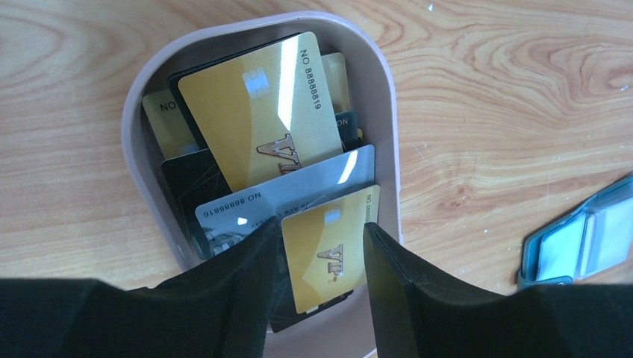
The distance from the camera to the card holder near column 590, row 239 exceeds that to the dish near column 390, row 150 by 0.18 metres.
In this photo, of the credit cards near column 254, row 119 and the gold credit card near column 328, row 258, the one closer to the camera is the credit cards.
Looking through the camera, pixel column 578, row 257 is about 0.33 metres away.
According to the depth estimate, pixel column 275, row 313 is 0.18 metres from the camera.
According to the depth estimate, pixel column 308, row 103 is 0.13 metres from the camera.
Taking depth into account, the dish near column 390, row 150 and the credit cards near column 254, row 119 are 0.06 metres apart.
